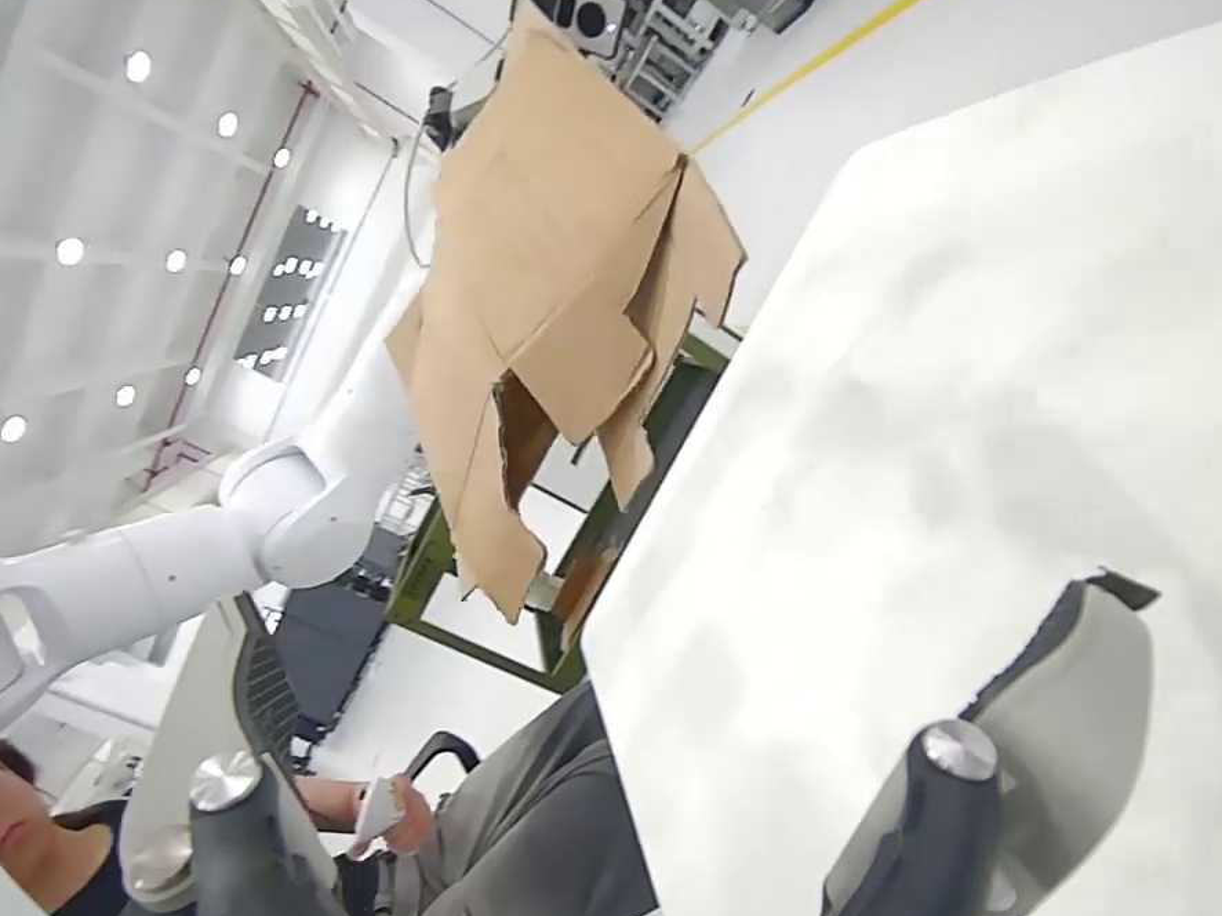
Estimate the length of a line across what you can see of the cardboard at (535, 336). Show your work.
Actual size ~ 15.0 cm
Edges: (448, 521), (641, 113)
Size in the image = sqrt((641 - 448)**2 + (521 - 113)**2) = 451 px
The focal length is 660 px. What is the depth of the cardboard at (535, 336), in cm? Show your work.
Distance = focal length * actual size / size in the image = 660 * 15.0 / 451 = 22.0 cm
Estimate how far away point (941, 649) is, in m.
0.32
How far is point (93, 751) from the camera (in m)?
3.78
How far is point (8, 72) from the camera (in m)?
3.10
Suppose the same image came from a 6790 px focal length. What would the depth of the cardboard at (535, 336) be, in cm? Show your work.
Distance = focal length * actual size / size in the image = 6790 * 15.0 / 451 = 225.8 cm
